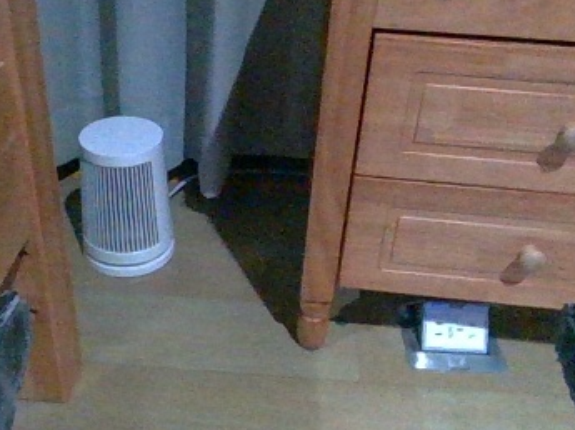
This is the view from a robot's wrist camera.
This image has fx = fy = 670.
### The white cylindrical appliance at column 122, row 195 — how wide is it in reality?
11.8 centimetres.

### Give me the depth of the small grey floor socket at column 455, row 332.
80.9 centimetres.

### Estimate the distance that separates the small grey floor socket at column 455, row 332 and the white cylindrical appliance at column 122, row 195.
45.1 centimetres.

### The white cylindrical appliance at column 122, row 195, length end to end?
21.9 centimetres.

